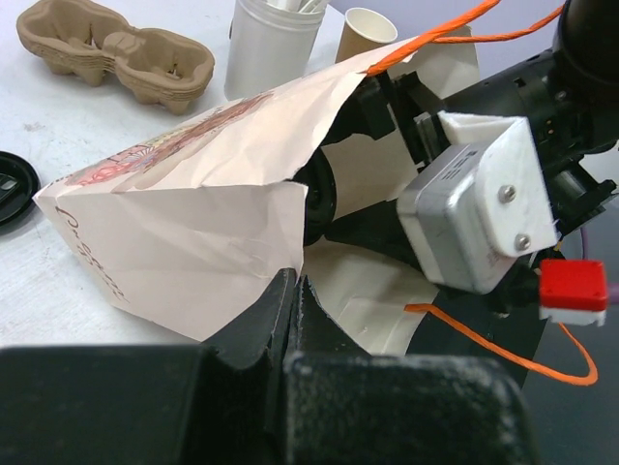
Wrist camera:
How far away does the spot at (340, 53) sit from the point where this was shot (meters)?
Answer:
It's 0.619 meters away.
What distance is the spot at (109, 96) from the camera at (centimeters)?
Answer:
47.8 centimeters from the camera.
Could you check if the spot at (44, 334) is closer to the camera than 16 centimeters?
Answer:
No
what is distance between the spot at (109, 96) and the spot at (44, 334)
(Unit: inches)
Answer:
12.1 inches
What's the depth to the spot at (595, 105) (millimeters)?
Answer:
That's 177 millimeters.
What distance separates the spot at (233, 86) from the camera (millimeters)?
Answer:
The spot at (233, 86) sits about 516 millimeters away.
